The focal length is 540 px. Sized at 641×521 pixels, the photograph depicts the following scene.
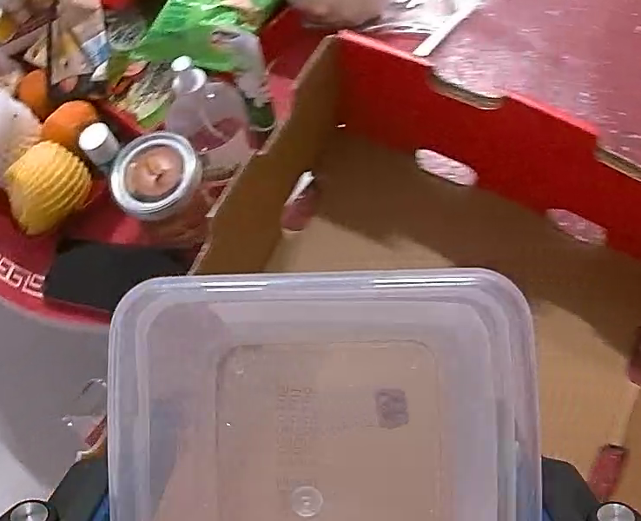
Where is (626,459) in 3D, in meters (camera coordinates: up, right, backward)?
(-0.109, 0.169, -0.246)

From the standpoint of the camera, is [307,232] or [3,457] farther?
[3,457]

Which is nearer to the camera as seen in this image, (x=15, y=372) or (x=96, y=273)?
(x=96, y=273)

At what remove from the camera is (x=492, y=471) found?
84mm

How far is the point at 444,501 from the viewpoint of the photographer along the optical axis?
0.279ft

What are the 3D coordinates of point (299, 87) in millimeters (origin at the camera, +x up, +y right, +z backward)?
(86, -11, -256)

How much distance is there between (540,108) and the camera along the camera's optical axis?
24.1 centimetres

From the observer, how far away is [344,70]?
285mm

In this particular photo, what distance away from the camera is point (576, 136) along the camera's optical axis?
0.792 ft

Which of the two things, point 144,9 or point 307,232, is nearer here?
point 307,232

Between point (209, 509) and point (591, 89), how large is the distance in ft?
1.264

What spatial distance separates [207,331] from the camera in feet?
0.291

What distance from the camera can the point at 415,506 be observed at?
0.086 m

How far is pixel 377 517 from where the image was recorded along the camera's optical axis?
0.086 meters

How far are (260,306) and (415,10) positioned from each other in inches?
24.15

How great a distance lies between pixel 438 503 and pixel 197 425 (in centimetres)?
4.4

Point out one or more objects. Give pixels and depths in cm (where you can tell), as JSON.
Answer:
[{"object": "clear plastic container", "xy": [322, 483]}, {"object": "cardboard box", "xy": [526, 161], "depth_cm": 27.7}]

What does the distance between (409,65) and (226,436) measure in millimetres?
223
